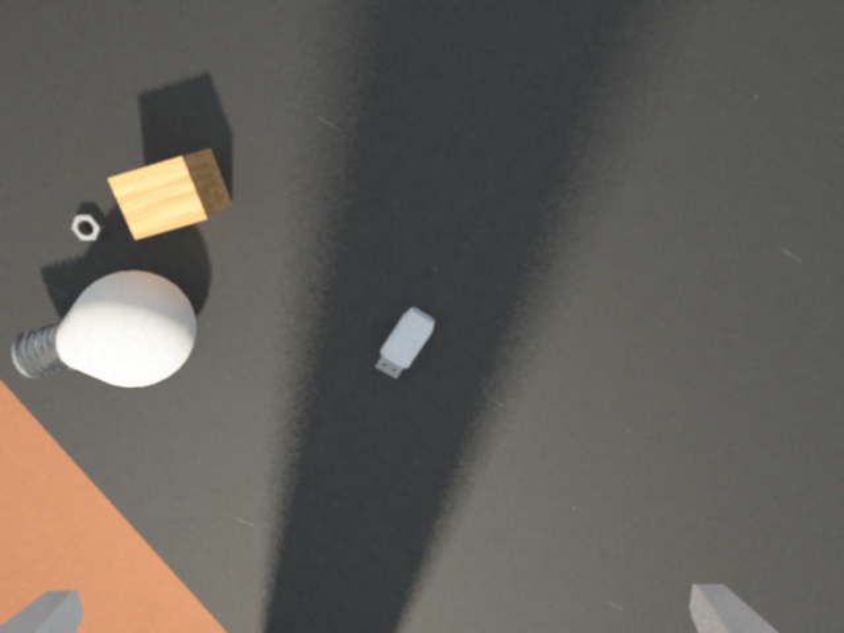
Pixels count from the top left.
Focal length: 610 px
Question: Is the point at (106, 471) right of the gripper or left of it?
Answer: left

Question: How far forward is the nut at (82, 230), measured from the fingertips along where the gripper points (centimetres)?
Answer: 23

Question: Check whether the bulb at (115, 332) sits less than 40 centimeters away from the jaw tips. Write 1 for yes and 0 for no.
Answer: 1

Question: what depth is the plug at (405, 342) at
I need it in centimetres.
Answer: 33

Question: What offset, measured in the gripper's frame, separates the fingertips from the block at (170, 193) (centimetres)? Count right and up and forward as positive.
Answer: -11, +5, +20

